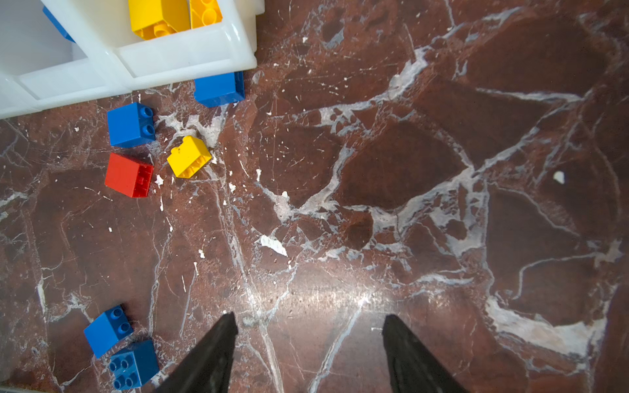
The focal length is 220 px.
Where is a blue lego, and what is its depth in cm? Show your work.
Pixel: (110, 328)
Opposite edges: (97, 317), (116, 342)
Apparent size = sqrt((116 - 97)**2 + (342 - 317)**2) = 31 px
True size ~ 3.2 cm
Distance from the camera = focal length * true size / apparent size = 220 * 3.2 / 31 = 22.7 cm
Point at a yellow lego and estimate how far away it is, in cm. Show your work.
Pixel: (191, 156)
Opposite edges: (173, 170), (203, 143)
Apparent size = sqrt((203 - 173)**2 + (170 - 143)**2) = 40 px
True size ~ 3.5 cm
Distance from the camera = focal length * true size / apparent size = 220 * 3.5 / 40 = 19.2 cm
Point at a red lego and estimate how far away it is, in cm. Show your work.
Pixel: (129, 174)
Opposite edges: (123, 193), (133, 158)
Apparent size = sqrt((133 - 123)**2 + (193 - 158)**2) = 36 px
True size ~ 3.3 cm
Distance from the camera = focal length * true size / apparent size = 220 * 3.3 / 36 = 20.2 cm
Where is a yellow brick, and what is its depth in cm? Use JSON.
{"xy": [206, 14], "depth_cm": 17.5}
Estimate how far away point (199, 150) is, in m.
0.192
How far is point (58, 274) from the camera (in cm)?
26.3
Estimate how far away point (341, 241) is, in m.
0.177
